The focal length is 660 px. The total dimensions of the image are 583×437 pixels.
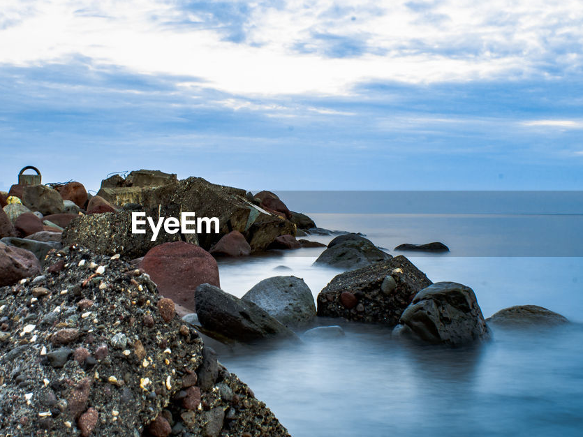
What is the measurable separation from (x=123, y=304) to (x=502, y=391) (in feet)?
13.7

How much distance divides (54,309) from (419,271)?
6.02m

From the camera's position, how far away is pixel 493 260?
55.1 feet

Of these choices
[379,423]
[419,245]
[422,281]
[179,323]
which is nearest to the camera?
[179,323]

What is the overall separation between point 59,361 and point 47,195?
1762cm

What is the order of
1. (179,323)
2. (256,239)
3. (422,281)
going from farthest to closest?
(256,239)
(422,281)
(179,323)

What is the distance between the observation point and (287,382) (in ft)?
16.7

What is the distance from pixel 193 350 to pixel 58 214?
14.2 metres

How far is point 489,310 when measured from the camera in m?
9.51

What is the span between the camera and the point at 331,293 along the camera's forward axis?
23.9 ft

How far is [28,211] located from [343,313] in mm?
9025

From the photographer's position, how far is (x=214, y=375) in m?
1.93

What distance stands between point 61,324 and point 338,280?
581cm

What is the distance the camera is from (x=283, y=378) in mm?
5179

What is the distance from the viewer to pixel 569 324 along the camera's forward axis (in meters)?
8.40

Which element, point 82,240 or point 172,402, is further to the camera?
point 82,240

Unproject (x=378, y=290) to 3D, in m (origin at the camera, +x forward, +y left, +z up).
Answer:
(7.17, -0.94, -0.77)

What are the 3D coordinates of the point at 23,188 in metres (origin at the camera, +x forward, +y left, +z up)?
(19.15, 8.02, 0.91)

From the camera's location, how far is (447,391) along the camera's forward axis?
17.1ft

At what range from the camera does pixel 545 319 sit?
8006 millimetres

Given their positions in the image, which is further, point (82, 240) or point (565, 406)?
point (82, 240)

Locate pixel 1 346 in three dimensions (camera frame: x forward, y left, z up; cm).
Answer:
(196, 89, -40)
